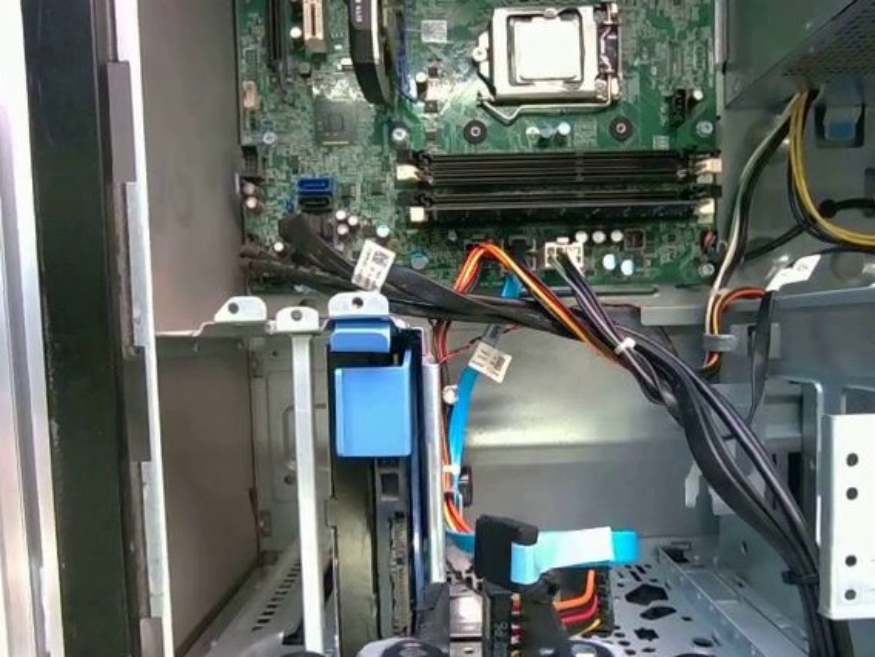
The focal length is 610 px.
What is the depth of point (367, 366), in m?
0.181
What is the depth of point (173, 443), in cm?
22.9
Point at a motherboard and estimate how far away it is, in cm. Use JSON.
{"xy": [539, 125], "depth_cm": 30.9}
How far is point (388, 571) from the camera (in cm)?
18.7
